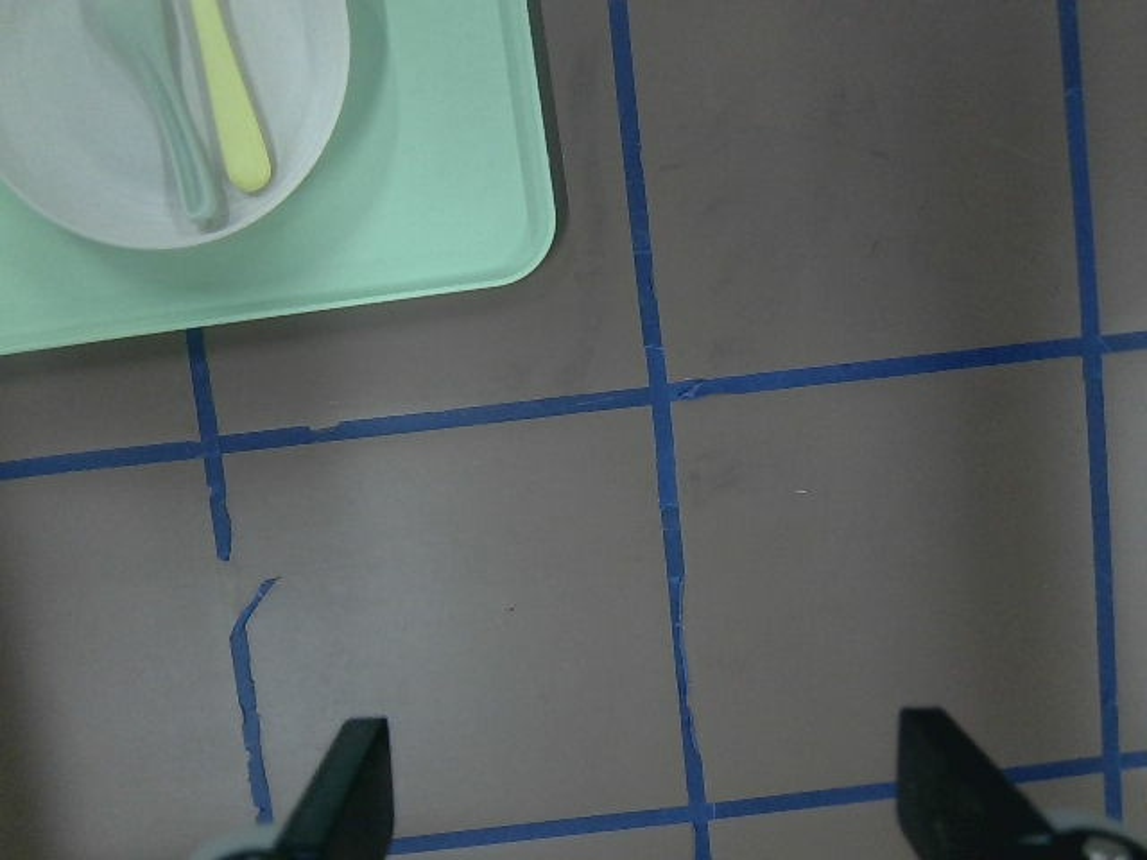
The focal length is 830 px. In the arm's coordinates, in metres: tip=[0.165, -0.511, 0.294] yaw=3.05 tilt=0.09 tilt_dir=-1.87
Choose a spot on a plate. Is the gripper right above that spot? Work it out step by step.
Plate: at (81, 144)
Spot straight below the gripper: (595, 528)
Offset right in the picture ≈ -0.261 m
Offset up in the picture ≈ 0.206 m
Picture right, in the arm's axes = (cos(yaw), sin(yaw)) = (cos(3.05), sin(3.05)) = (-0.996, 0.091)
Picture up, in the arm's axes = (-sin(yaw), cos(yaw)) = (-0.091, -0.996)
Move = offset right · picture right + offset up · picture up = -0.261 · (-0.996, 0.091) + 0.206 · (-0.091, -0.996) = (0.241, -0.229) m
Target = tip + move = (0.165, -0.511) + (0.241, -0.229) = (0.406, -0.740) m
Length of the move = √(0.241² + (-0.229)²) = 0.332 m
Lined up (within 0.02 m)? 0.332 ≥ 0.02, so no
